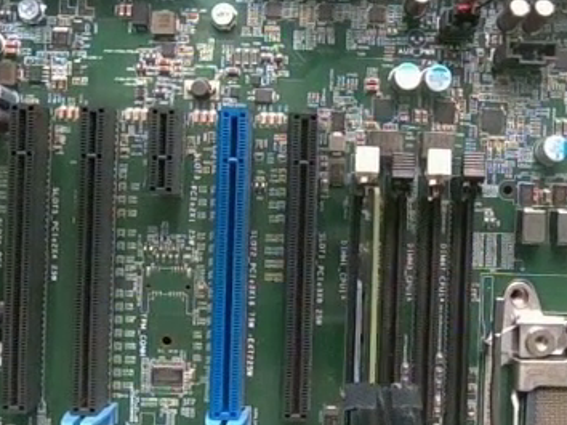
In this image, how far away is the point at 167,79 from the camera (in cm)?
19.5

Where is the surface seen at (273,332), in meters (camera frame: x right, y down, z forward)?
(-0.003, 0.037, 0.195)

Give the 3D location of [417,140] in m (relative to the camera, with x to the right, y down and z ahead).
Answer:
(0.041, -0.022, 0.190)

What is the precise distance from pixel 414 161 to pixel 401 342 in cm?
5.6

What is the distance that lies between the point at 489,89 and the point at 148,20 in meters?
0.107

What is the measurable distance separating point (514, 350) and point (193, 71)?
0.426 ft

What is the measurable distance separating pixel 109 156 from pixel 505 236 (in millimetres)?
122

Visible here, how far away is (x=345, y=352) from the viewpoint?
19.3 centimetres

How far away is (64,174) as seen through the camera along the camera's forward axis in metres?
0.198

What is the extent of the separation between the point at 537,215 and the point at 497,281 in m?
0.024

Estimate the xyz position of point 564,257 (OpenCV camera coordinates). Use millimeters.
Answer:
(87, 14, 188)

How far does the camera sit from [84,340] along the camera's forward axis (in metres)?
0.193

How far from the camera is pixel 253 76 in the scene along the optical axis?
19.2 centimetres

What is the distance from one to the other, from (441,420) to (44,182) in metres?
0.140

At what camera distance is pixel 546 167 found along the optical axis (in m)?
0.188

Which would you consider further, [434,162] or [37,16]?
[37,16]

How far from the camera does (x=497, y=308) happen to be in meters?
0.189

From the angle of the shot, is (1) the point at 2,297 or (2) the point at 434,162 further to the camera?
(1) the point at 2,297

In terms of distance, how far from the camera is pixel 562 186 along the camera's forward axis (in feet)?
0.614

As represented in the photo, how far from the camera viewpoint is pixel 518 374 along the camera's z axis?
0.185 metres

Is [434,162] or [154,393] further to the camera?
[154,393]
